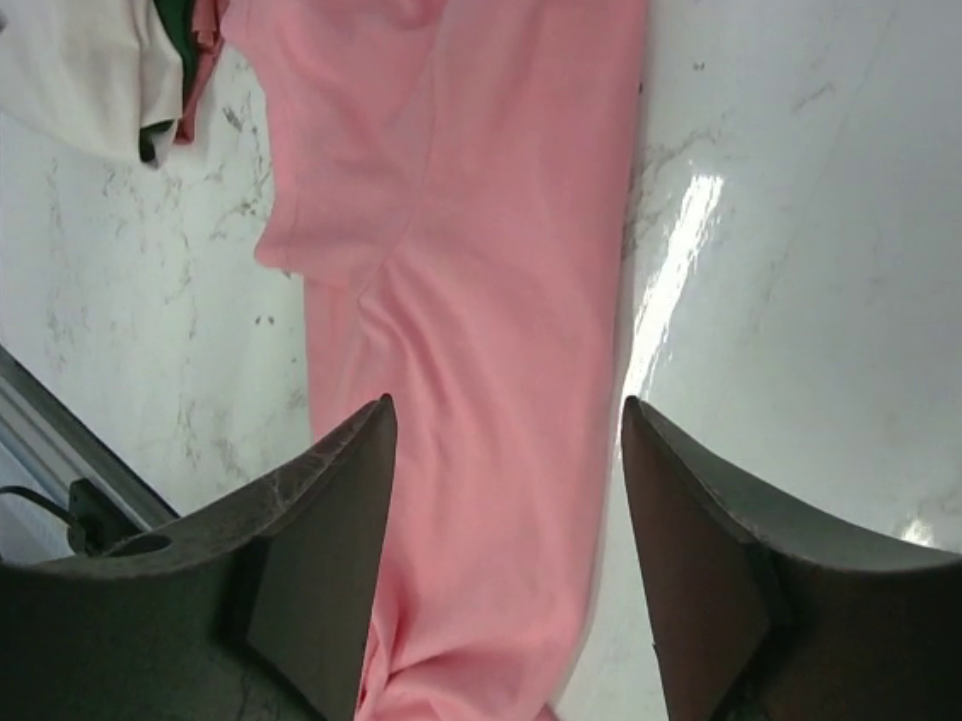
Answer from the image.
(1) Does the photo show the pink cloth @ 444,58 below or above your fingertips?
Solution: In the photo, the pink cloth @ 444,58 is above the fingertips.
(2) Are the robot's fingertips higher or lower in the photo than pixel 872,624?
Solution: In the photo, the robot's fingertips appear higher than pixel 872,624.
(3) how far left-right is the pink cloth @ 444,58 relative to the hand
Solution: It comes to 1 in left.
